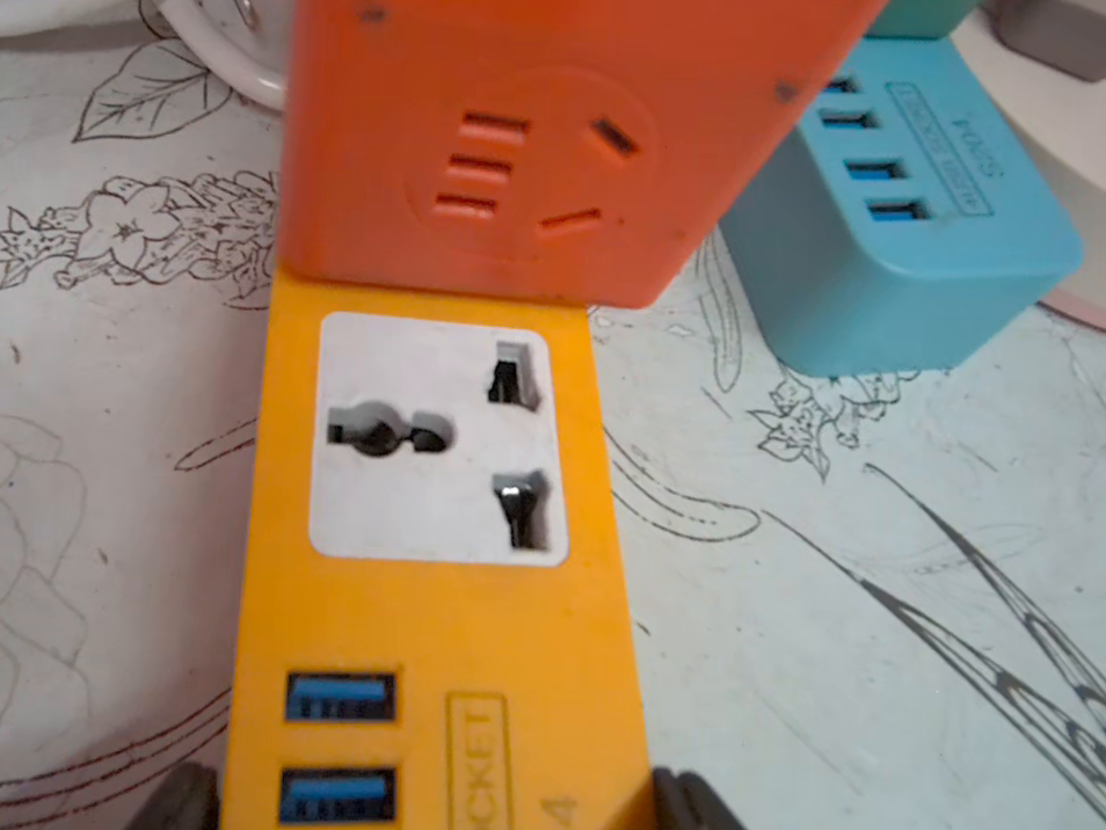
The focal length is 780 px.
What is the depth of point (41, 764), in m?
0.105
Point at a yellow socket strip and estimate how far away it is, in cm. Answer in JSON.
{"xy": [424, 653], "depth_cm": 8.5}
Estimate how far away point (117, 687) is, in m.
0.111
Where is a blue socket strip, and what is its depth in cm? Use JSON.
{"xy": [906, 233], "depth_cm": 13.4}
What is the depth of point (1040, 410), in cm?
16.0
